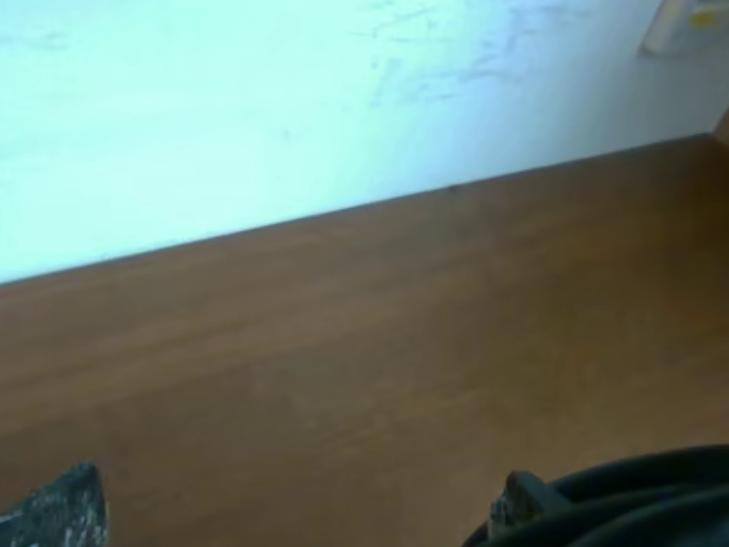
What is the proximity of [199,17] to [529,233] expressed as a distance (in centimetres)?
38.5

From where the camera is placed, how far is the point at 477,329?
516mm

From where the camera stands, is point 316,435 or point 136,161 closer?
point 316,435

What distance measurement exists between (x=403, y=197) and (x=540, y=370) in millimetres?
238

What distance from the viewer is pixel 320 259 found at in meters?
0.549

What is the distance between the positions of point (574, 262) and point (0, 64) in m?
0.521

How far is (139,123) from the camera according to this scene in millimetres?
441

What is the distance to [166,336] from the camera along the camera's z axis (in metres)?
0.457

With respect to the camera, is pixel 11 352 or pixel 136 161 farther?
pixel 136 161

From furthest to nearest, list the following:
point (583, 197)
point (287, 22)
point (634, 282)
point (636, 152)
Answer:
point (636, 152) → point (583, 197) → point (634, 282) → point (287, 22)

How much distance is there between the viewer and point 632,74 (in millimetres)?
689

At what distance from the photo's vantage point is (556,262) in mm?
598

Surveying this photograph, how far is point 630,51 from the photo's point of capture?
66.2 centimetres

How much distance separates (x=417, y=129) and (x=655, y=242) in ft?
0.936

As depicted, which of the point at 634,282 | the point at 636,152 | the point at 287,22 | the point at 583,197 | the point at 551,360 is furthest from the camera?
the point at 636,152

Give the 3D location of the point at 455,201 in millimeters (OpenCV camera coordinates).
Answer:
(97, -78, 648)

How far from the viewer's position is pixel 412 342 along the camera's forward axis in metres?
0.496

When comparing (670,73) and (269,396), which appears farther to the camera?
(670,73)

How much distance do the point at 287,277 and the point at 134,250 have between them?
14.1cm

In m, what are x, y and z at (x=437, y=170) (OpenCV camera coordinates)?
(0.077, -0.110, 0.642)

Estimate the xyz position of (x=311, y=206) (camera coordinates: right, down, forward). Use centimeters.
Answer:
(-5.4, -6.6, 58.8)

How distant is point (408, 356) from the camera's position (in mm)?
484

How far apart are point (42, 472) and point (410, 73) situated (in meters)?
0.436
